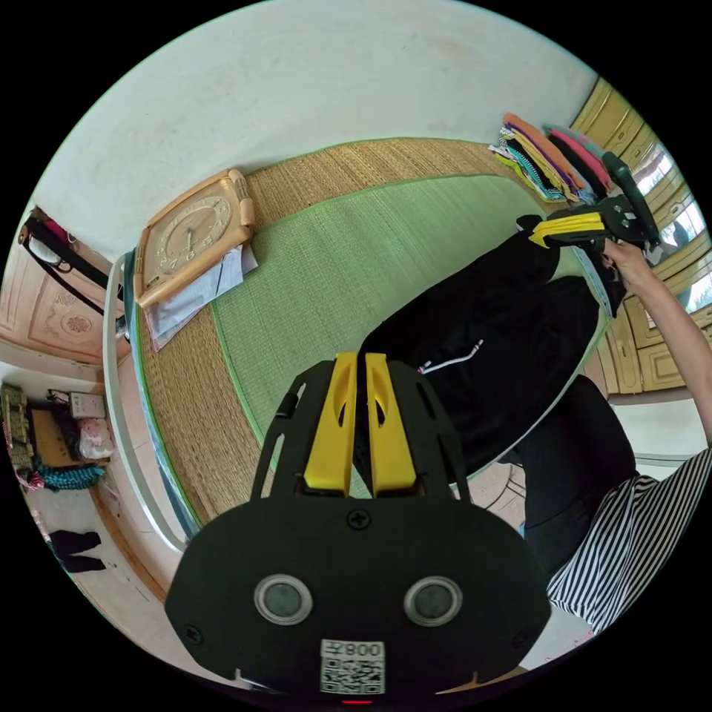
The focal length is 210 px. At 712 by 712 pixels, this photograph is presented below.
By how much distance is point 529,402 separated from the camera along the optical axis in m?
0.40

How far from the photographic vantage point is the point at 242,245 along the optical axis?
0.41m

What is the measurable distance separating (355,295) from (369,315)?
0.06 metres

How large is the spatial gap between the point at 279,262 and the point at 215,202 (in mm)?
339

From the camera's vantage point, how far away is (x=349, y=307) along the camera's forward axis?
1.433ft

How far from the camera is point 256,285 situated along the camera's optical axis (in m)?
0.44

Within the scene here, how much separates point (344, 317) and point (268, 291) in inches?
7.49

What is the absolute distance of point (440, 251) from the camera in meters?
0.47

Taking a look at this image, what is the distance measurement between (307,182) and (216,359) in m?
0.57

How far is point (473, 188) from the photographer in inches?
20.32

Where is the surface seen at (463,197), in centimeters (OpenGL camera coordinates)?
(34.1, 53.9, -50.4)

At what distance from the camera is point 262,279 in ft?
1.44

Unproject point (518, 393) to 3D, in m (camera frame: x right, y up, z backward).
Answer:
(0.368, -0.071, -0.398)

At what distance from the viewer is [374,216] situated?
47.3cm

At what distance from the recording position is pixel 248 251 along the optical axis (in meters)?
0.43

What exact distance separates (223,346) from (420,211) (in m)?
0.62

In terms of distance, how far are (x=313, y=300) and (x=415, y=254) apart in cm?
27.2

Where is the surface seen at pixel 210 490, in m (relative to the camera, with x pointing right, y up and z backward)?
(-0.354, -0.303, -0.363)
